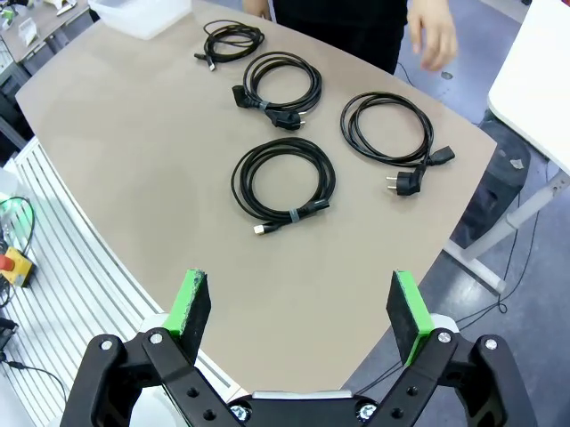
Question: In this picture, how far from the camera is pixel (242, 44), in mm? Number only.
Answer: 652

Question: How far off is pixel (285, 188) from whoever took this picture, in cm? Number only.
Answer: 50.4

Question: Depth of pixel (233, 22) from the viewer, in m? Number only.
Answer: 0.695

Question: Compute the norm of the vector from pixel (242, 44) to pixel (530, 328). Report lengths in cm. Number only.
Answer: 162.3

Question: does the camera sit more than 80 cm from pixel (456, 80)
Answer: Yes.

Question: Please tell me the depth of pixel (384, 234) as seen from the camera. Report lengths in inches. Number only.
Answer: 18.2

